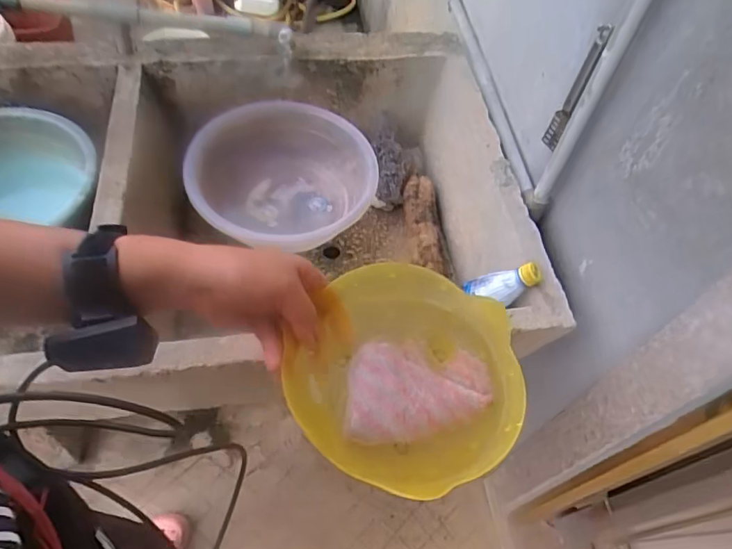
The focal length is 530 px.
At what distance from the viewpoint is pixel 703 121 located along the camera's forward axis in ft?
1.82

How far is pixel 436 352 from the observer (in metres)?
0.47

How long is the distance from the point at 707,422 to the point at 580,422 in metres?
0.26

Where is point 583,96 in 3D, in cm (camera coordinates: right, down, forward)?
(29.6, -24.1, 71.8)

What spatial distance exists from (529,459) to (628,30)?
782mm

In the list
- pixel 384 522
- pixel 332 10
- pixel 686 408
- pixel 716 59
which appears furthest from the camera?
pixel 332 10

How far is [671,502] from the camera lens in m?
0.94

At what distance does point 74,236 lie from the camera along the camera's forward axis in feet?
1.25

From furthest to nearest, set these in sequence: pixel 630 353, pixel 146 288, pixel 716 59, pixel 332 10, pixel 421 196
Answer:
pixel 332 10 → pixel 421 196 → pixel 630 353 → pixel 716 59 → pixel 146 288

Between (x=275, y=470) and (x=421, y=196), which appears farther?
(x=275, y=470)

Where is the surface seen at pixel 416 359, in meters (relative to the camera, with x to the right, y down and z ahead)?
(0.042, 0.071, 0.439)

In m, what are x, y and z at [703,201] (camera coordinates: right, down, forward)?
(0.361, -0.078, 0.565)

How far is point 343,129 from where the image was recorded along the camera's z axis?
43.11 inches

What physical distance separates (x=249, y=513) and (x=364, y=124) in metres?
0.95

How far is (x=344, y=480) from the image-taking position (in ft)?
4.33

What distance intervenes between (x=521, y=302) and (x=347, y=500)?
0.79 meters

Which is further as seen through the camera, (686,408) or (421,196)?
(421,196)

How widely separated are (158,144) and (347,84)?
0.40 metres

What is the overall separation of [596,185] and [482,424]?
477mm

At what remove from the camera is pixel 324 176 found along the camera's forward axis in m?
1.16

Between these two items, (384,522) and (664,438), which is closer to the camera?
(664,438)

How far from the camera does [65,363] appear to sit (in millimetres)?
380

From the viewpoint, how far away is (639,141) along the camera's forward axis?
64.7 centimetres
